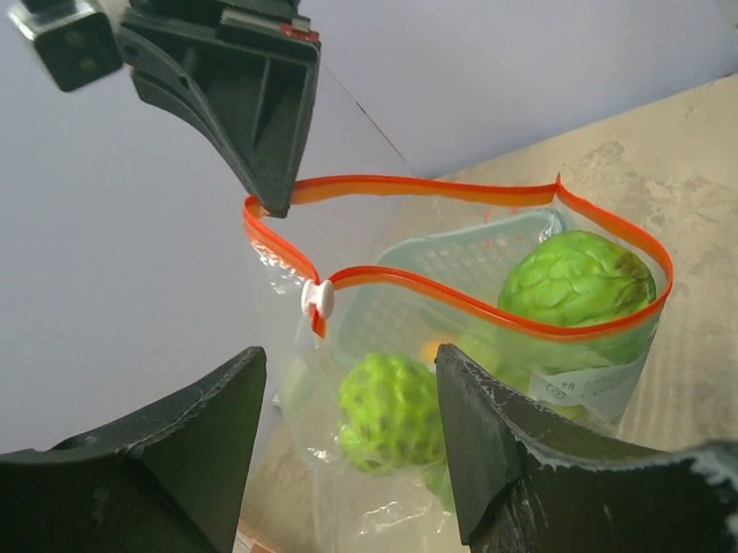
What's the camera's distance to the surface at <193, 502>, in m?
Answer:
approximately 0.087 m
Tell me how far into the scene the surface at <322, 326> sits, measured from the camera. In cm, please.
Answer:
approximately 17.9 cm
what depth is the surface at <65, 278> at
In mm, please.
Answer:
approximately 675 mm
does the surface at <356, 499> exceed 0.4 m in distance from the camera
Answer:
yep
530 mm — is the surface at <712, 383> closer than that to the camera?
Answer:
yep
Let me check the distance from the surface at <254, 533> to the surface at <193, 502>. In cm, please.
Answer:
approximately 64.9 cm
